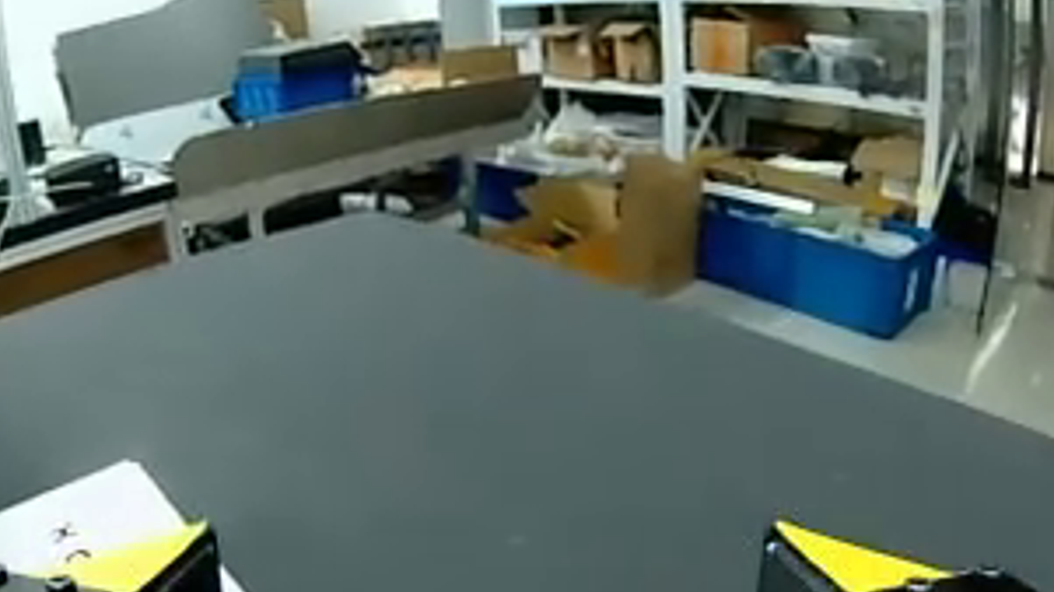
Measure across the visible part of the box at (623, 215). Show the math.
Real size ≈ 61.7 cm
Endpoints: (525, 189), (694, 235)
Apparent size = √((694 − 525)² + (235 − 189)²) = 175 px
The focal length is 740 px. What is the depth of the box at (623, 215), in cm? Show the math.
Depth = focal length × real size ÷ apparent size = 740 × 61.7 ÷ 175 = 260.9 cm
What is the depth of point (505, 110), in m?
2.56
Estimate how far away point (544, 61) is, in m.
3.54
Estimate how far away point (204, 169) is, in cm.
180.1
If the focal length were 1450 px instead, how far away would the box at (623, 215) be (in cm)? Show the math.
Depth = focal length × real size ÷ apparent size = 1450 × 61.7 ÷ 175 = 511.2 cm
